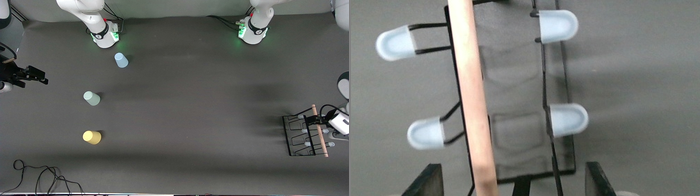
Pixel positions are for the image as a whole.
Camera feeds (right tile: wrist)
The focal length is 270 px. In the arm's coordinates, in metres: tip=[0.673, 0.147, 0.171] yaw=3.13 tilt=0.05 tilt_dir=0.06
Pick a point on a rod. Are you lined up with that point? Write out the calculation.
Rod: pixel (470, 92)
Where the gripper would land: (530, 118)
Offset right in the image ~ -0.022 m
Offset up in the image ~ 0.058 m
Image right, in the arm's axes = (cos(yaw), sin(yaw)) = (cos(3.13), sin(3.13)) = (-1.000, 0.012)
Image up, in the arm's axes = (-sin(yaw), cos(yaw)) = (-0.012, -1.000)
Move = offset right * image right + offset up * image up = -0.022 * (-1.000, 0.012) + 0.058 * (-0.012, -1.000) = (0.021, -0.058) m
New position = tip + move = (0.673, 0.147) + (0.021, -0.058) = (0.694, 0.089) m
Length of the move = sqrt(0.021**2 + (-0.058)**2) = 0.062 m
Lined up (within 0.02 m)? 0.062 >= 0.02, so no
